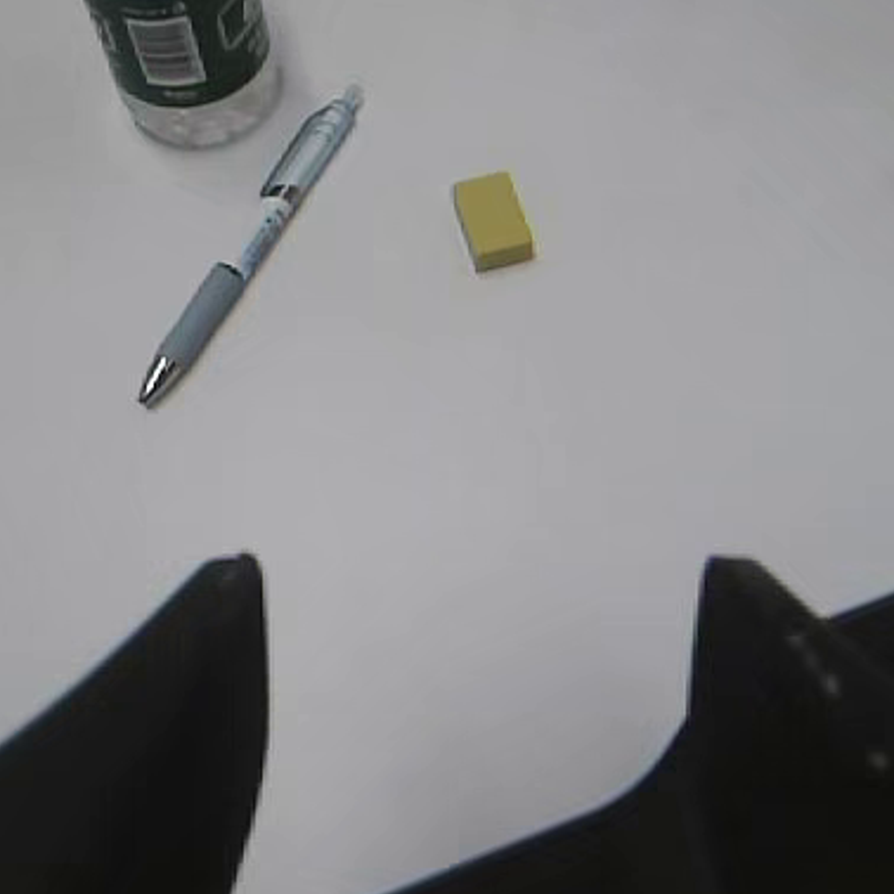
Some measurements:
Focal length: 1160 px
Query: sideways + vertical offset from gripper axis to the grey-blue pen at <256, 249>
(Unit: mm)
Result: Left by 71 millimeters; down by 47 millimeters.
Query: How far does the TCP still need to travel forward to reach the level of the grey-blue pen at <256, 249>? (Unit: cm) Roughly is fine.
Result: About 29 centimeters.
